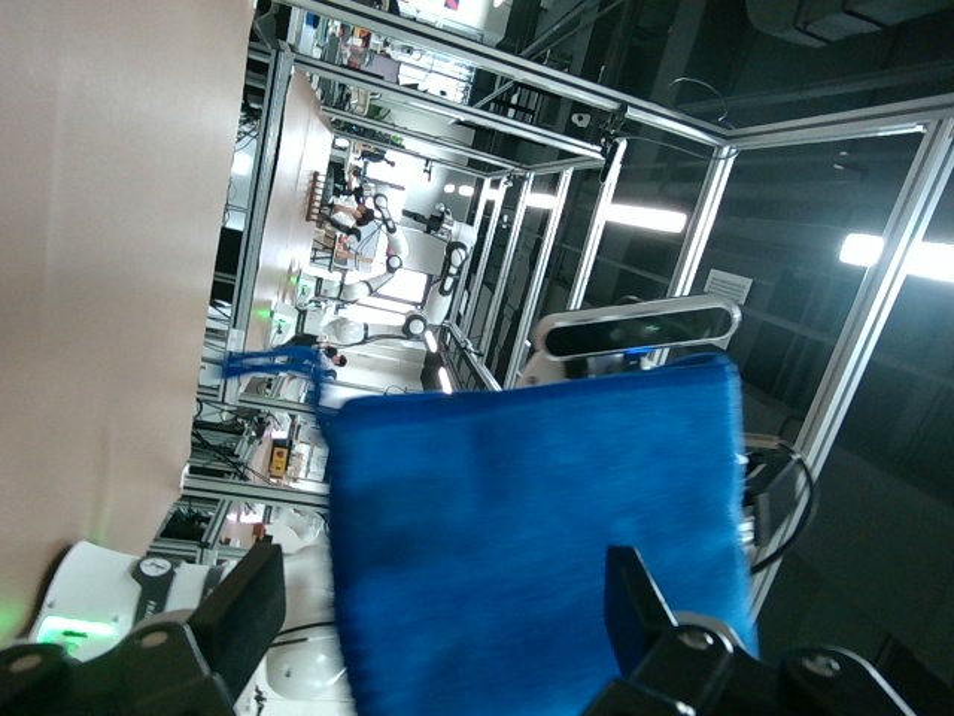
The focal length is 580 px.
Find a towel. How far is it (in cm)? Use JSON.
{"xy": [535, 536], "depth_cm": 16.1}
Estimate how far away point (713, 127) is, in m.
1.318
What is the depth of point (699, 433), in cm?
17.4
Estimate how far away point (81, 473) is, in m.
0.778
